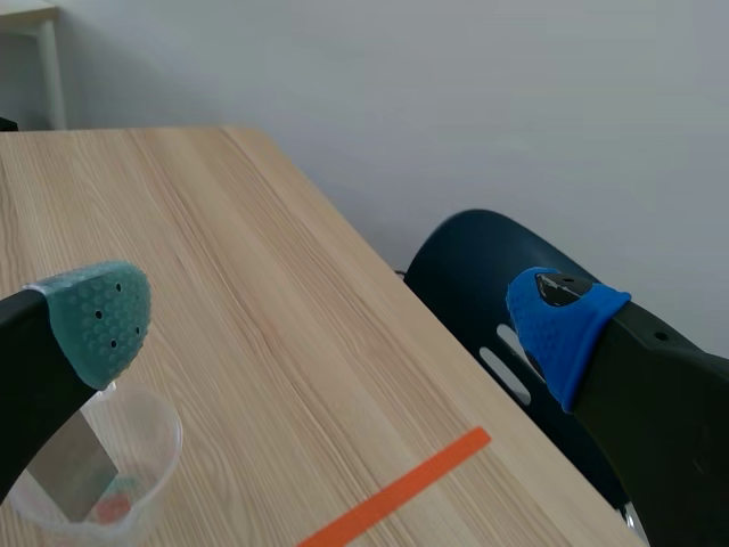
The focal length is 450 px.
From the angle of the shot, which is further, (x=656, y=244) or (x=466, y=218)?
(x=656, y=244)

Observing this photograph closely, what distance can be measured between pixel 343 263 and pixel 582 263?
74.8 cm

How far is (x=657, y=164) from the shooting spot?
92.8cm

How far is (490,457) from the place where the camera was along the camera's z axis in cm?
44.4

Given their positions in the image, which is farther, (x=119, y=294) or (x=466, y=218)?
(x=466, y=218)

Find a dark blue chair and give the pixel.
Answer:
(500, 296)

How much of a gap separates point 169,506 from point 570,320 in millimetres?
354

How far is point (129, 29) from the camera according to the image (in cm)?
104.0

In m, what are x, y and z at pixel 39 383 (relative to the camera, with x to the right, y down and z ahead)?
(-0.061, 0.021, 0.080)

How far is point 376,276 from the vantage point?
24.03 inches

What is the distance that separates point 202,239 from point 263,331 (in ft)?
0.55

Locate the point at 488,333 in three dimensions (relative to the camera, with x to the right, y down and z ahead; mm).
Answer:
(183, 98, 702)

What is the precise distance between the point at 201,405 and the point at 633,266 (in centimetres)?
104.2

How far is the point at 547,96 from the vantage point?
35.79 inches

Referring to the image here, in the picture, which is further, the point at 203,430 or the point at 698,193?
the point at 698,193

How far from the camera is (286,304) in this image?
0.53m

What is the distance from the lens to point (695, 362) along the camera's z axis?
0.221ft

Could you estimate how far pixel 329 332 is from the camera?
51.1 centimetres
